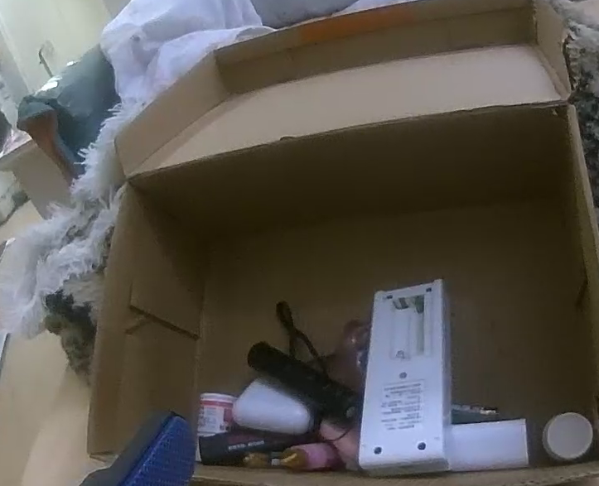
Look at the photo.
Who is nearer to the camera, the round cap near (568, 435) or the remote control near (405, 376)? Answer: round cap
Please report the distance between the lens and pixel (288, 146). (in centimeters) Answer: 28.9
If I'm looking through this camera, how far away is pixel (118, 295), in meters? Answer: 0.314
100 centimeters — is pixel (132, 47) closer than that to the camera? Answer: yes
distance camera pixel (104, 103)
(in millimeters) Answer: 666
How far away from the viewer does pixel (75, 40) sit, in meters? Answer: 3.230
